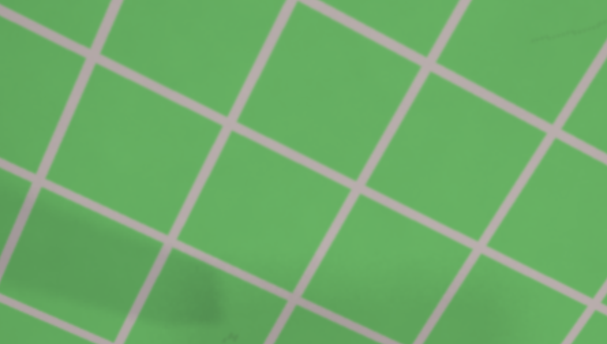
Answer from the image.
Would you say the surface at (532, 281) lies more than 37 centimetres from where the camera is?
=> no
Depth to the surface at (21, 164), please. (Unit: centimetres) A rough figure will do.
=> Around 15 centimetres.
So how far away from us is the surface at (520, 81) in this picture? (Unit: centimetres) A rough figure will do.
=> Around 14 centimetres.
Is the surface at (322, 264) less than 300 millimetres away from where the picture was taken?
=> yes
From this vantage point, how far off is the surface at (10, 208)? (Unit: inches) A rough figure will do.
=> Looks like 6 inches.
